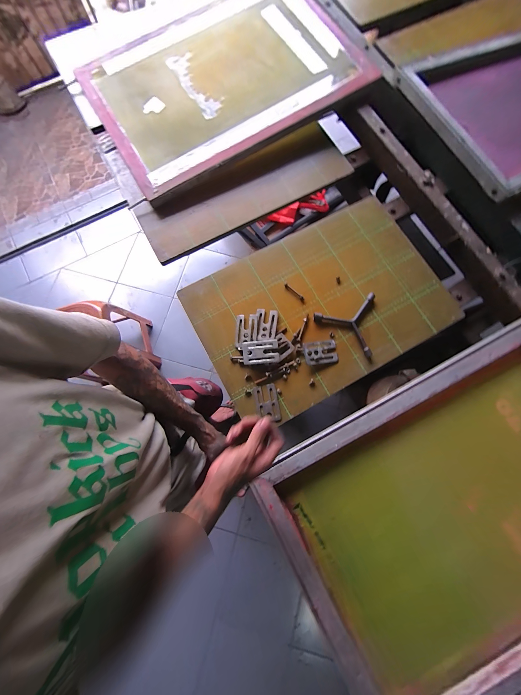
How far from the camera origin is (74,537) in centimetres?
20.4

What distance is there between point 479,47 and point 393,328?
828mm

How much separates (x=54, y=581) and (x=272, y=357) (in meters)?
0.428

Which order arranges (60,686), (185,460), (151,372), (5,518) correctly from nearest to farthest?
(5,518) < (60,686) < (151,372) < (185,460)

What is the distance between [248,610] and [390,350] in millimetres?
1861

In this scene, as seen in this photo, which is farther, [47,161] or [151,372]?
[47,161]

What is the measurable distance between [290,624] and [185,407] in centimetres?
145.5

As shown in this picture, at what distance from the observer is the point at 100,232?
155.5cm

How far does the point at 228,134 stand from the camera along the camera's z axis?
2.075 ft

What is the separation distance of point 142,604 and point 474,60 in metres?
1.340

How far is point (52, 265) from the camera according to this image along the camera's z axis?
4.981 feet

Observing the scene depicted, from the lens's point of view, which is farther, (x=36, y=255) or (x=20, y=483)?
(x=36, y=255)

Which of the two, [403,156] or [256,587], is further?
[256,587]

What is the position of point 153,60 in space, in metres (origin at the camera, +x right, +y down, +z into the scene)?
(-0.296, -0.794, 0.657)

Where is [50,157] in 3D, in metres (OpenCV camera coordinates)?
(-1.491, -1.351, 1.687)

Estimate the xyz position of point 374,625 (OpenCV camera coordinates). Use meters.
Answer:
(0.217, 0.531, 0.454)

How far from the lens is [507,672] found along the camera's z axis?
39.8 centimetres

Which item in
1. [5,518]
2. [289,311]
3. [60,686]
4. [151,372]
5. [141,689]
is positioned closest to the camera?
[5,518]

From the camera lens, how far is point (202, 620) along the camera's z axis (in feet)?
4.892

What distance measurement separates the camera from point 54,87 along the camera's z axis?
1.694 metres

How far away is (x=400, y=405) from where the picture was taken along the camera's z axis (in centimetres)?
49.1

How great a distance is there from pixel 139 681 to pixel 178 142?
248.7cm

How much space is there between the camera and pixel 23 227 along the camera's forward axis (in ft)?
4.766
